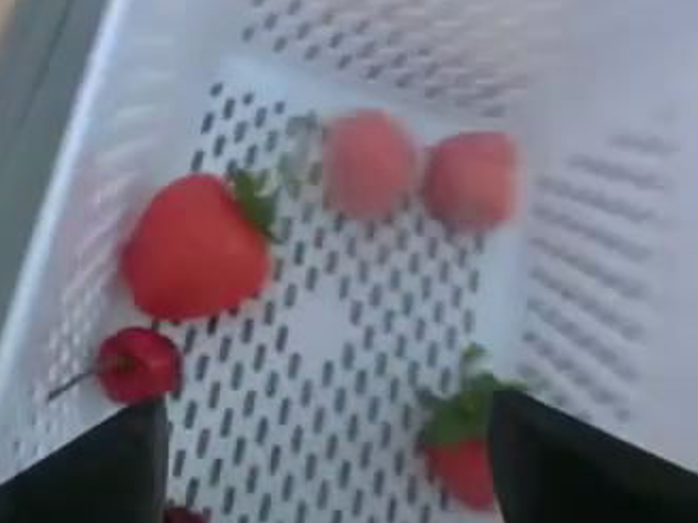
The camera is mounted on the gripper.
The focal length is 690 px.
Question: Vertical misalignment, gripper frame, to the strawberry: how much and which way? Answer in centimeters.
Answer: up: 0.5cm

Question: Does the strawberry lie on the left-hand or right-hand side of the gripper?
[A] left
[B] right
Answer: A

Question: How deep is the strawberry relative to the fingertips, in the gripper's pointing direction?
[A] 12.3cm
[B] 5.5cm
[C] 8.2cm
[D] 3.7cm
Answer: C

